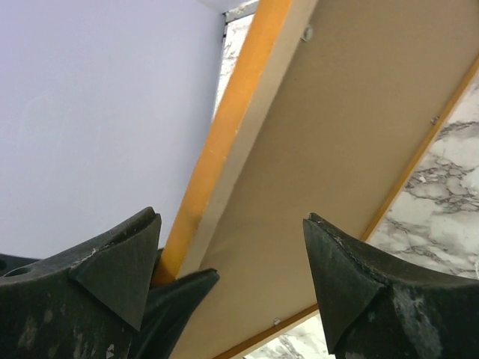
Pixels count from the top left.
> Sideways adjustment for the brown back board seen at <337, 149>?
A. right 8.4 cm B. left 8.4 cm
A. right 8.4 cm
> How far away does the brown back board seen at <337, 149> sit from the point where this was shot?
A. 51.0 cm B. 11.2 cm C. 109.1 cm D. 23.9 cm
D. 23.9 cm
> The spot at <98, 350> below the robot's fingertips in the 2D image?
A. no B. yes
B. yes
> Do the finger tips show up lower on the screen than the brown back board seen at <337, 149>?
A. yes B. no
A. yes
